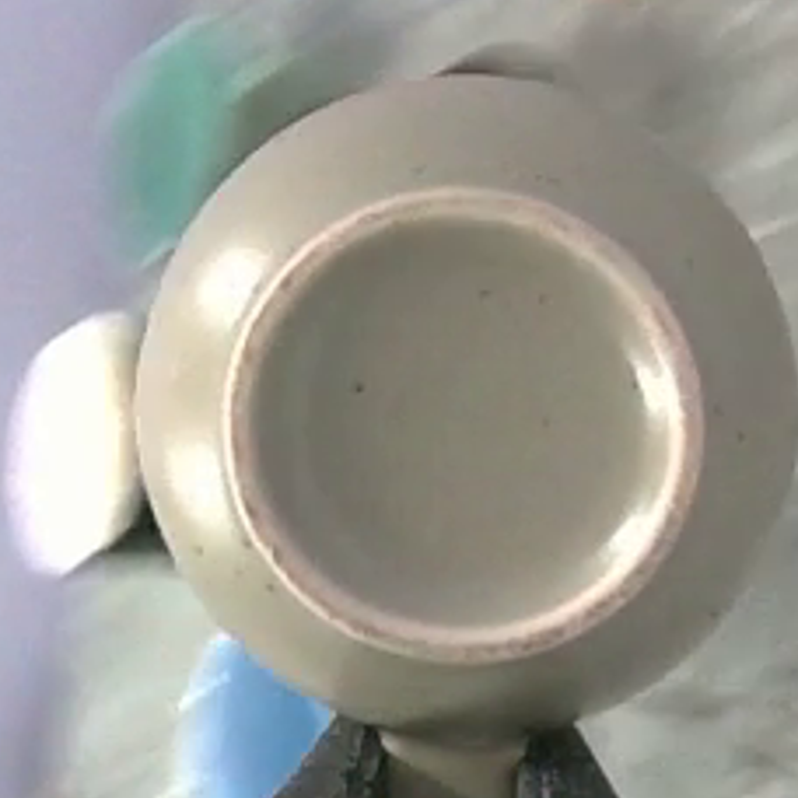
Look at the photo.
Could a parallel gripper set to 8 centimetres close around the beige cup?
yes
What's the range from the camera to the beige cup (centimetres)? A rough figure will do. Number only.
12
